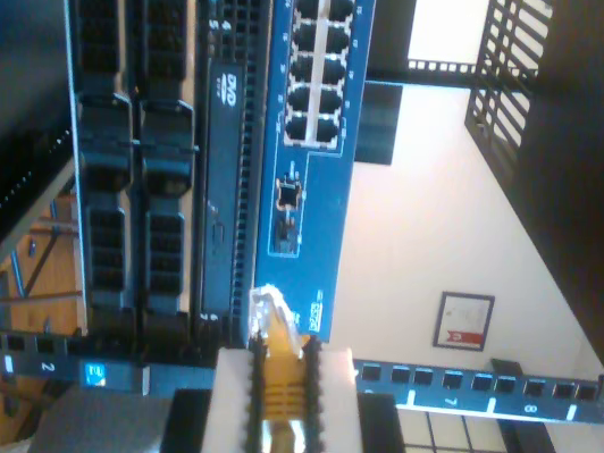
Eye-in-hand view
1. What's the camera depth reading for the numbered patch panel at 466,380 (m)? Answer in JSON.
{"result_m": 0.385}
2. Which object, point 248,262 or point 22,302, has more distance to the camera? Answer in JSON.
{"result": "point 22,302"}
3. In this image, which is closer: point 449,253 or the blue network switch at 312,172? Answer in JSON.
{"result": "blue network switch at 312,172"}
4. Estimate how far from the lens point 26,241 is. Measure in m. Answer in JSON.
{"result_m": 2.440}
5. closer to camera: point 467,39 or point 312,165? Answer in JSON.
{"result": "point 312,165"}
